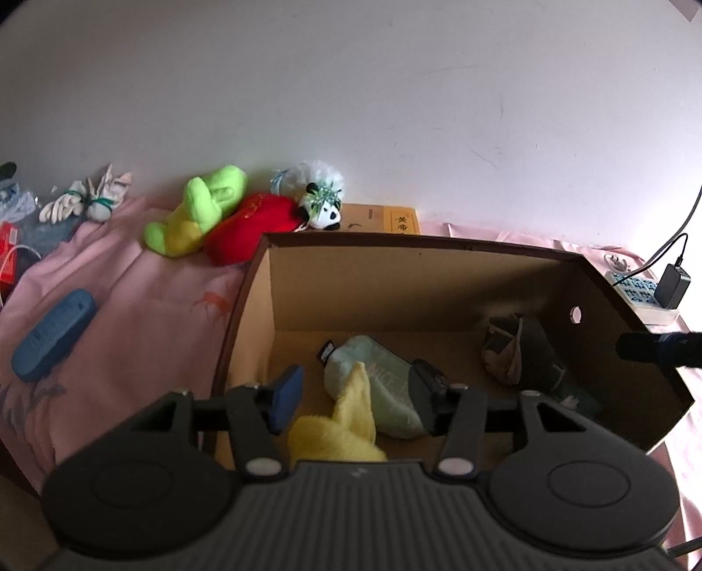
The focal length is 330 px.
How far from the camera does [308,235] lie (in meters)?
0.25

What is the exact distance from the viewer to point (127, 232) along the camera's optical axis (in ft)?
1.40

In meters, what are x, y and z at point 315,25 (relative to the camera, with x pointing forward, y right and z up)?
(0.355, -0.068, 0.388)

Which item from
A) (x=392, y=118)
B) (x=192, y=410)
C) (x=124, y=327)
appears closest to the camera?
(x=192, y=410)

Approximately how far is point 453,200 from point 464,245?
0.932ft

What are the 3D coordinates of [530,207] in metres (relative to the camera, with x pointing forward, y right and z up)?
(0.522, 0.303, 0.152)

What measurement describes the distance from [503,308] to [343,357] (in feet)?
0.58

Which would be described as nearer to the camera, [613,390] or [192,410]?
[192,410]

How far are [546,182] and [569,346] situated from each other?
13.03 inches

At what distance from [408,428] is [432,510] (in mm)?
188

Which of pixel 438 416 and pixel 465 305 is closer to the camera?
pixel 438 416

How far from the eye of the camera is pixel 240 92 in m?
0.42

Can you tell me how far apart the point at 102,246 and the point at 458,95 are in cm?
60.2

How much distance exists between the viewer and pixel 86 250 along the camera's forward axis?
379 millimetres

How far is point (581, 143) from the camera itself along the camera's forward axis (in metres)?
0.43

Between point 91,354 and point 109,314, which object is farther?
point 109,314

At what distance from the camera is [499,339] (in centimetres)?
28.3

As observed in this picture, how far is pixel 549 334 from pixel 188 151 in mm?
614

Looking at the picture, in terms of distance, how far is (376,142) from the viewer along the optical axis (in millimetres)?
472

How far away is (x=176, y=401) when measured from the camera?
80mm

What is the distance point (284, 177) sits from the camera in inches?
17.88

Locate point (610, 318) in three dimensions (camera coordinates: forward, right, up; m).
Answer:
(0.242, 0.233, -0.024)

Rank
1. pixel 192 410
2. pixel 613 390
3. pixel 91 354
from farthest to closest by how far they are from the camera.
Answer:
pixel 91 354 → pixel 613 390 → pixel 192 410
